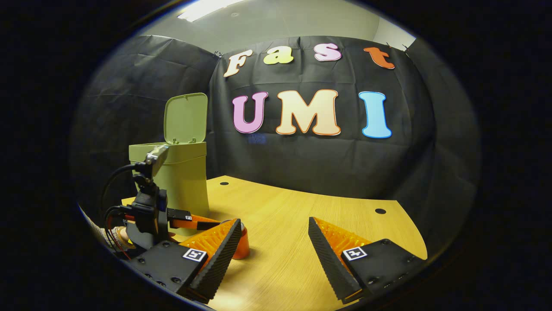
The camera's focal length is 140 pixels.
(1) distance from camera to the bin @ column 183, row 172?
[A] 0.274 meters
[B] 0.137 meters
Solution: A
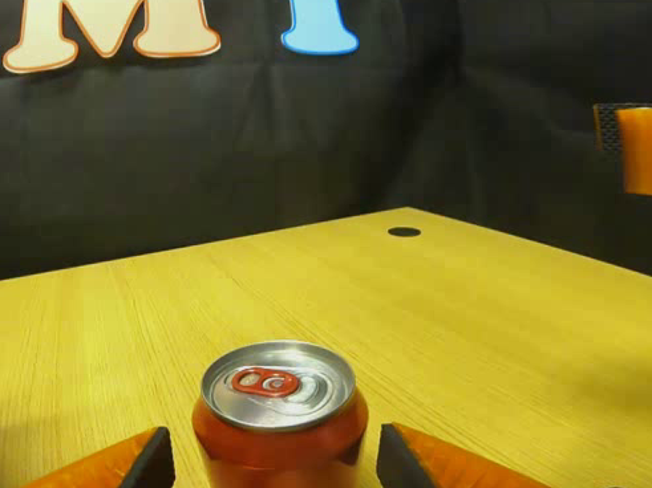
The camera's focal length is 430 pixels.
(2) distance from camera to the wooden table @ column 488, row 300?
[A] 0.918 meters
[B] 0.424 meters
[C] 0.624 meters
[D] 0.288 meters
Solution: B
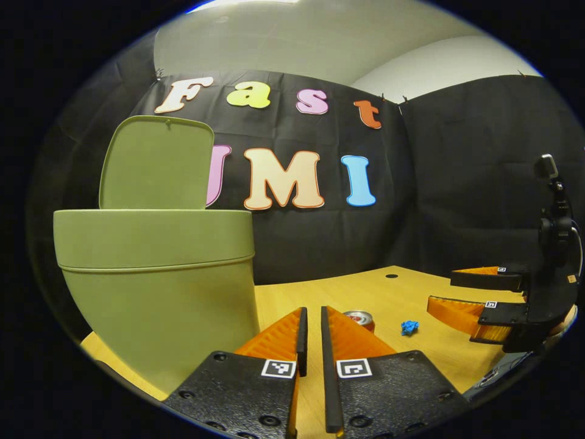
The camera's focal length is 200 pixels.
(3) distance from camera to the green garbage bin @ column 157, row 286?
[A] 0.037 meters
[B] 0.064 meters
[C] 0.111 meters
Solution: C
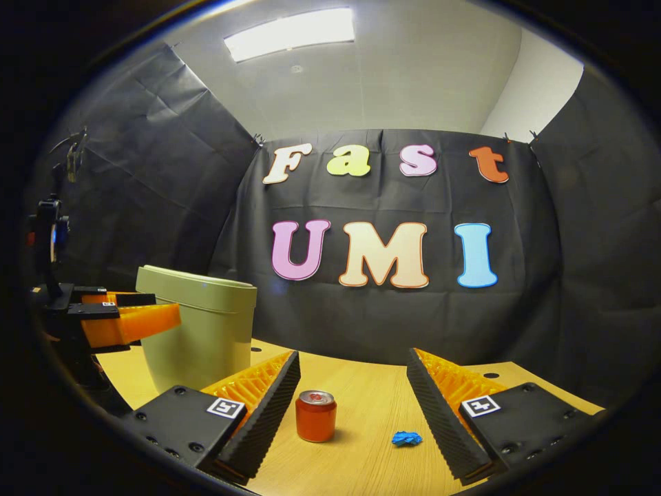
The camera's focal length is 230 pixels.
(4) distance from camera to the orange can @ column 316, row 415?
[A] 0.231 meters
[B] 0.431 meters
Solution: A
